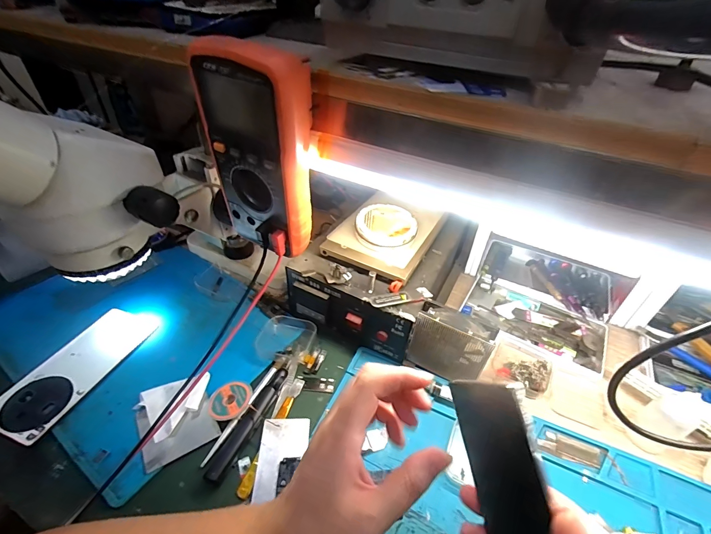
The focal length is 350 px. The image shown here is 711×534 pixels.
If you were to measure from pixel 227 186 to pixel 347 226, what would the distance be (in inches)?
6.48

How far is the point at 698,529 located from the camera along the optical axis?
296 millimetres

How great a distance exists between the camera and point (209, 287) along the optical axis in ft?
1.600

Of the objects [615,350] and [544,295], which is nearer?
[615,350]

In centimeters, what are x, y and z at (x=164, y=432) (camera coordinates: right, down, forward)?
(-18.4, 16.0, 33.3)

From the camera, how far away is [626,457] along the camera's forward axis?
33.5 centimetres

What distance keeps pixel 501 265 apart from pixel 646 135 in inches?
14.58

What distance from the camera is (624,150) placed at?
20.0 cm

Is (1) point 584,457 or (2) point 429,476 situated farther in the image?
(1) point 584,457

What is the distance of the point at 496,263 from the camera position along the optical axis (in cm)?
54.2

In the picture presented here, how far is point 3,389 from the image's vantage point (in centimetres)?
35.5

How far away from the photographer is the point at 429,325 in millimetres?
360

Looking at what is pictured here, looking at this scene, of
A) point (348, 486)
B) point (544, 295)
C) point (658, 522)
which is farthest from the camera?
point (544, 295)

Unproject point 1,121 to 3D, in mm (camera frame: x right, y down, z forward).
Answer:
(-216, -89, 210)

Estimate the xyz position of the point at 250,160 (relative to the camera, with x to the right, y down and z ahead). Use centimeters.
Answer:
(-8.6, -8.7, 28.2)

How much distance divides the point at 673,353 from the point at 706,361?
0.033m

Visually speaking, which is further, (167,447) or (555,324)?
(555,324)

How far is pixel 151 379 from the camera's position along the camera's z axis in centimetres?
40.1

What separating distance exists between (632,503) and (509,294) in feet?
0.867

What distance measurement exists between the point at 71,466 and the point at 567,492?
457 mm

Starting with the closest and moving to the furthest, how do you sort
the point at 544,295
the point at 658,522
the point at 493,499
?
the point at 493,499 < the point at 658,522 < the point at 544,295

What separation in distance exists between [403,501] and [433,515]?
4.82 inches

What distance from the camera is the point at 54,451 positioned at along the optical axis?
0.323m
